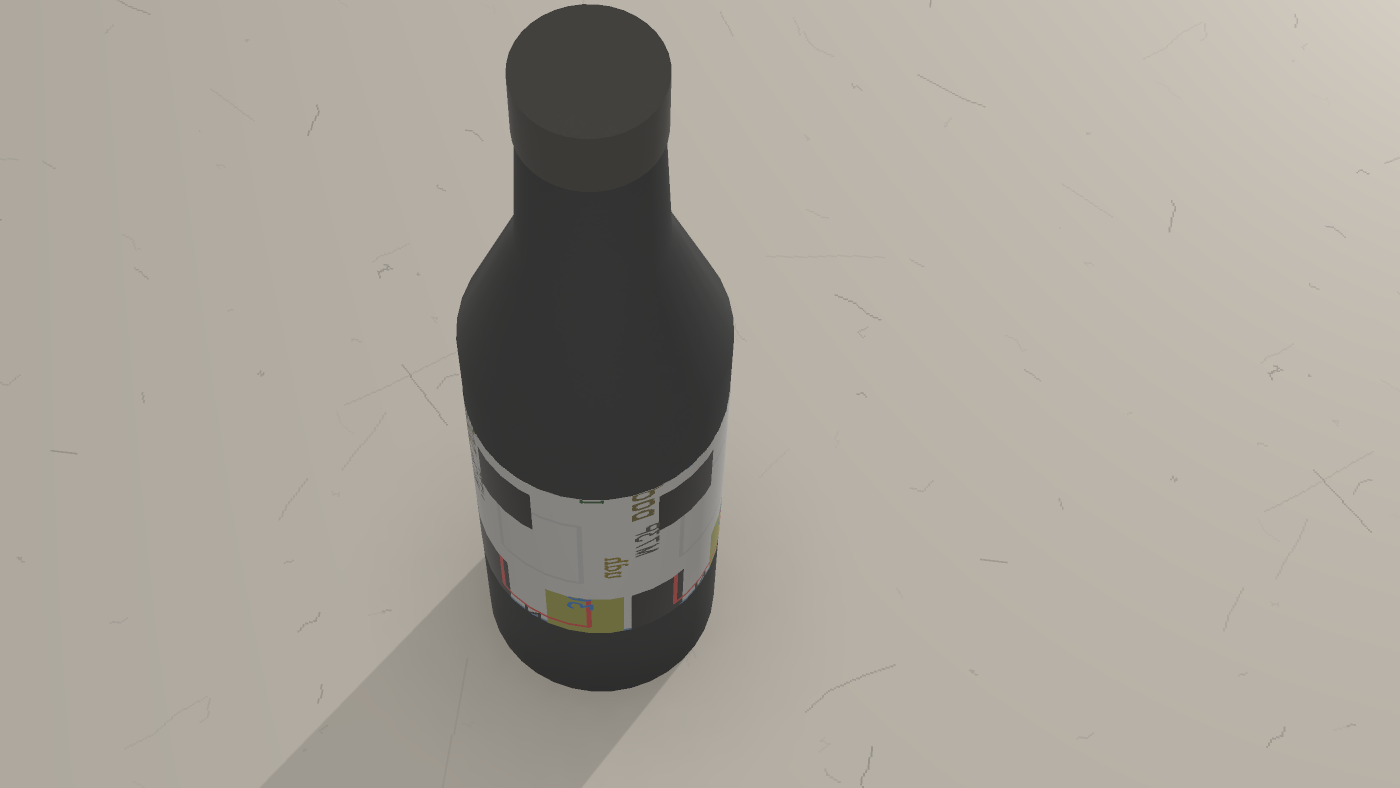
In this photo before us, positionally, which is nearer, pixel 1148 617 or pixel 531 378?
pixel 531 378

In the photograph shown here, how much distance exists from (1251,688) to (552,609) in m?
0.19

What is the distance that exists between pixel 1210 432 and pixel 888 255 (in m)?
0.10

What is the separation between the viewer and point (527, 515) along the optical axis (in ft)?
1.71

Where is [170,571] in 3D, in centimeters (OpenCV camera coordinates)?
(-14.2, 4.8, 61.9)

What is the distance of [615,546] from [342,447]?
0.453 feet

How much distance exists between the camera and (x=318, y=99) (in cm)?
69.4

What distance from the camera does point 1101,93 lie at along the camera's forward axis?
702 millimetres

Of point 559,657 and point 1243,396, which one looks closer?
point 559,657

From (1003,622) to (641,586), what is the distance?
0.386 ft

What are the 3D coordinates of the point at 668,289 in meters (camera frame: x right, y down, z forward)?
(-0.006, -0.021, 0.466)

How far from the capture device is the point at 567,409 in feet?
1.57

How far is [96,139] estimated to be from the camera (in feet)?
2.25

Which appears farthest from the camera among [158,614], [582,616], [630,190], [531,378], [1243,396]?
[1243,396]

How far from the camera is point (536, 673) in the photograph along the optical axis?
0.61 metres

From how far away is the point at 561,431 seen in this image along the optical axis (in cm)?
48.2

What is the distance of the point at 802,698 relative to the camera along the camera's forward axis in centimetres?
60.7
